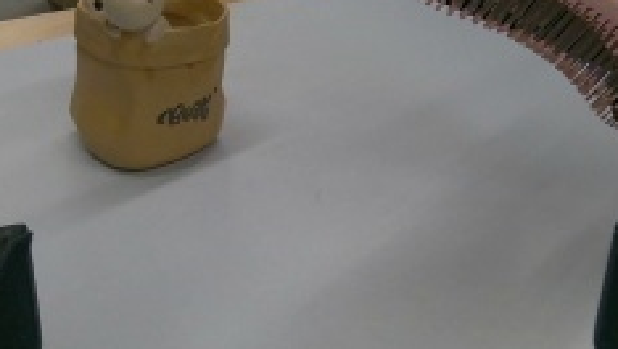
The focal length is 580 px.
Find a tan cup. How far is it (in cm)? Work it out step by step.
Pixel: (149, 96)
Endpoints: (77, 71), (219, 79)
Size in the image = sqrt((219 - 77)^2 + (79 - 71)^2) = 142 px
Real size: about 7.2 cm
Depth = focal length * real size / size in the image = 580 * 7.2 / 142 = 29.4 cm
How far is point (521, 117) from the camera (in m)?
0.414
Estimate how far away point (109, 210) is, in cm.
28.3
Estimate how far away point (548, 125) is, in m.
0.409
